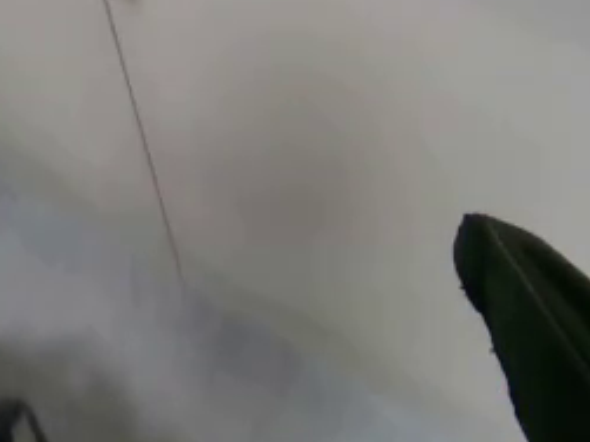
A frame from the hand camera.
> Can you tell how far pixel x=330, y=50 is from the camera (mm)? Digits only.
316
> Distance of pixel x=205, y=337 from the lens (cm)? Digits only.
85.3
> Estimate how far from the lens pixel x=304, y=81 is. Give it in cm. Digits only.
34.0
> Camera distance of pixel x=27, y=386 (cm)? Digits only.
83.2
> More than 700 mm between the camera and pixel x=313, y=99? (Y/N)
N.
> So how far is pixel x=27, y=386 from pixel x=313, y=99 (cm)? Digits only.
62.4
